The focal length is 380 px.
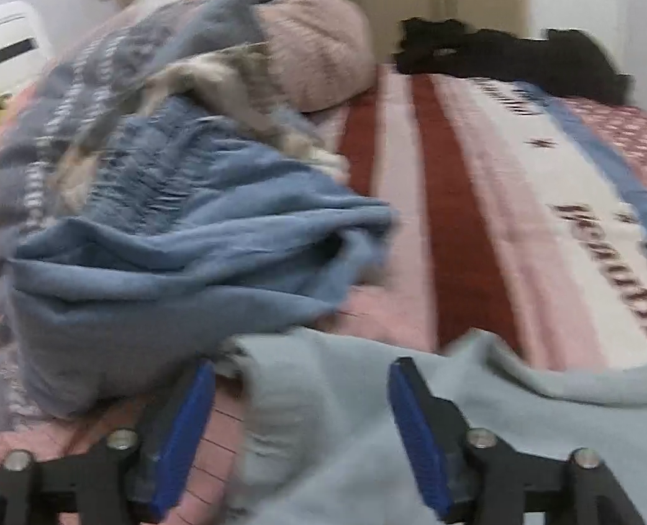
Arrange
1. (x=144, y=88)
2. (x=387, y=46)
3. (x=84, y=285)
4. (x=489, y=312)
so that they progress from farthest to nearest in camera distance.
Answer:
(x=387, y=46) → (x=489, y=312) → (x=144, y=88) → (x=84, y=285)

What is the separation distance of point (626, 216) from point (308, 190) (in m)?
0.406

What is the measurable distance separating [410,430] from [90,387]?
0.515 feet

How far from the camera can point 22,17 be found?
0.880 metres

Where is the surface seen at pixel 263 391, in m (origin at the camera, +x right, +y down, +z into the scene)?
(-0.025, 0.054, 0.153)

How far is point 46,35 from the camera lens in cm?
111.6

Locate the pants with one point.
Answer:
(523, 444)

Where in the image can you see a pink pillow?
[318, 41]

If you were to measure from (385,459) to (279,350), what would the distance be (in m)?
0.072

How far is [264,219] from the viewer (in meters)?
0.200

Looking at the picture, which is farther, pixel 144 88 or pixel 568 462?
pixel 144 88

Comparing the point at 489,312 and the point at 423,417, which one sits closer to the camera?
the point at 423,417

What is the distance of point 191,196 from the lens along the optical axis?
25.1cm

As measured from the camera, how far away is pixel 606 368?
0.233m

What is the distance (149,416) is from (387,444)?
0.117 metres

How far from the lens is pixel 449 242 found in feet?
1.229

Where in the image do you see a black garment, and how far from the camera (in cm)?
[510,56], 80.6 cm

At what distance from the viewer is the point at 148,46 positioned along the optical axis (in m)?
0.334

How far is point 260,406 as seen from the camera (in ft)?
0.505

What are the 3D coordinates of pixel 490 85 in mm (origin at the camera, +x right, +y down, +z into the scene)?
(414, -431, 800)
